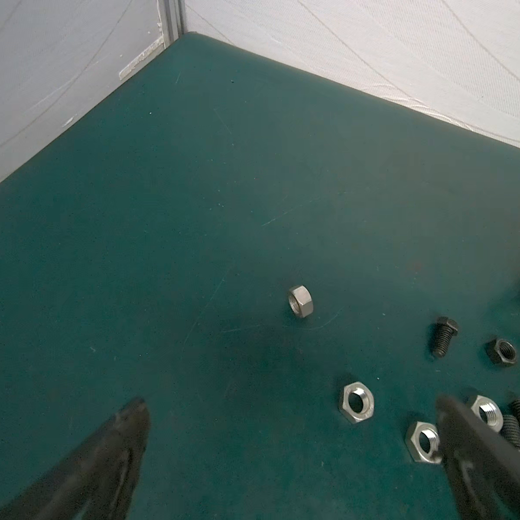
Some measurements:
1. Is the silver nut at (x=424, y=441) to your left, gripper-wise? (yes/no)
no
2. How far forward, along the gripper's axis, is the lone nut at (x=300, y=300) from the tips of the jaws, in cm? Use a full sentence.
The lone nut at (x=300, y=300) lies ahead of the gripper tips, along the gripper axis, by 13.7 cm.
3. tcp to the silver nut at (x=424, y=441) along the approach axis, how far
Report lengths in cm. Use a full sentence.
Only counting the approach direction, the silver nut at (x=424, y=441) is forward of the fingertip plane by 7.2 cm.
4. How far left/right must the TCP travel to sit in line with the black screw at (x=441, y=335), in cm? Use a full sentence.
Measured sideways from the fingers, the position of the black screw at (x=441, y=335) is 13.4 cm right.
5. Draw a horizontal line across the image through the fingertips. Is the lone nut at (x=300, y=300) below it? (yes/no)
No.
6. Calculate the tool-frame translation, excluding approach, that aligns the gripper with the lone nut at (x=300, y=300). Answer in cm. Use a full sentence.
The sideways and vertical offset from the gripper's axis to the lone nut at (x=300, y=300) is 1.0 cm right and 5.3 cm down.
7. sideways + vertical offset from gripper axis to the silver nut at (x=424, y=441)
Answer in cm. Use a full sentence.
The alignment correction needed for the silver nut at (x=424, y=441) in the gripper's frame is 10.0 cm right and 12.7 cm down.
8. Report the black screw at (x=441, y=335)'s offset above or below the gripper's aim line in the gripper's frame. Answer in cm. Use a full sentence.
For the arm to point straight at the black screw at (x=441, y=335), its up/down shift in the gripper's own frame is 8.8 cm down.
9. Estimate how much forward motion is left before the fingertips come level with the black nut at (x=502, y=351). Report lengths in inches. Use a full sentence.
Moving straight along its axis, the tool tip reaches the level of the black nut at (x=502, y=351) after 5.4 in.
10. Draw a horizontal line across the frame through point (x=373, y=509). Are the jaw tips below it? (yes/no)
No.
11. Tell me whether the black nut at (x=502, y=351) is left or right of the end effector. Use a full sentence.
To reach the black nut at (x=502, y=351), the hand has to go right.
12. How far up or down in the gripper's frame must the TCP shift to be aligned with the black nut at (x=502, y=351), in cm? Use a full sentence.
The up/down move of the end effector in its own frame that lines it up with the black nut at (x=502, y=351) is 10.7 cm down.
